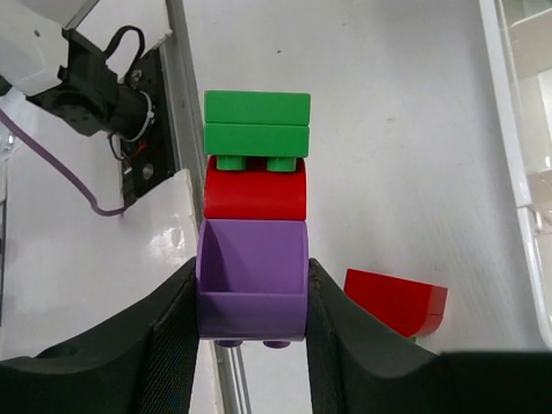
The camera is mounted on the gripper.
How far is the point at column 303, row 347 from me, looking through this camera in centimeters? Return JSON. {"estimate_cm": 38}
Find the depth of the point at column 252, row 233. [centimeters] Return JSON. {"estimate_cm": 14}
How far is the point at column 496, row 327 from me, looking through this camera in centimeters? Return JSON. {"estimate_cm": 29}
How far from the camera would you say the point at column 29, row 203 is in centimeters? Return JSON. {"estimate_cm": 78}
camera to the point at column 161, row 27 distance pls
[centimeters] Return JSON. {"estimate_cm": 61}
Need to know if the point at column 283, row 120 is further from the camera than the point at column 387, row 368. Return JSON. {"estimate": true}
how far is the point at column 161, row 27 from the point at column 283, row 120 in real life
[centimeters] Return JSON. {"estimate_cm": 54}
